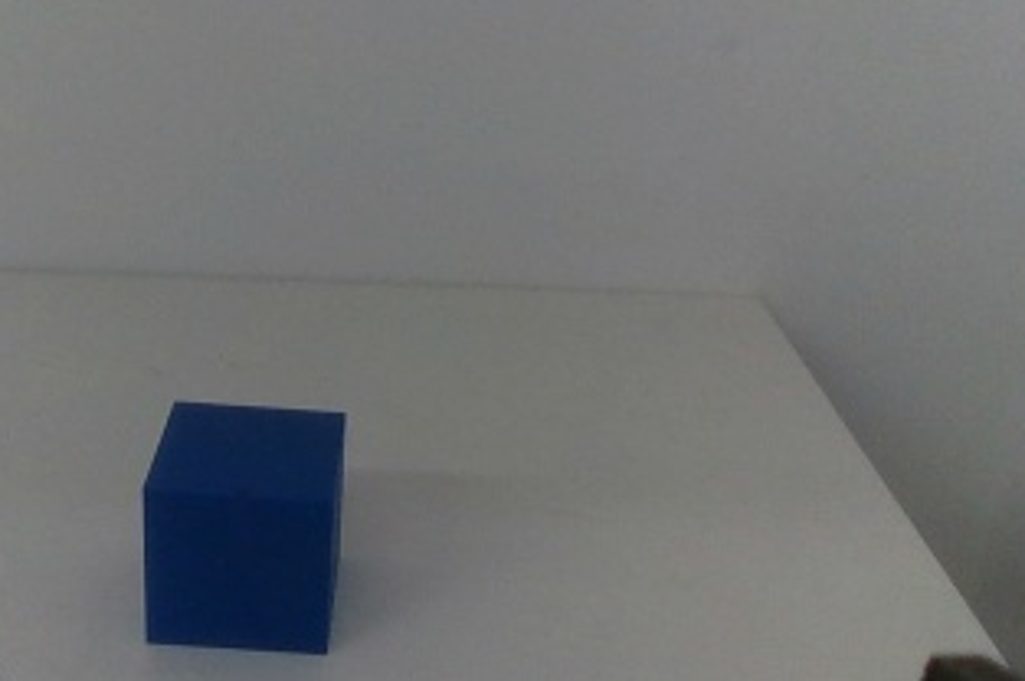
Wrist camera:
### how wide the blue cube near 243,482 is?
Somewhere near 5.2 centimetres.

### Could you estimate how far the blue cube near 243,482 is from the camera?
Somewhere near 39.8 centimetres.

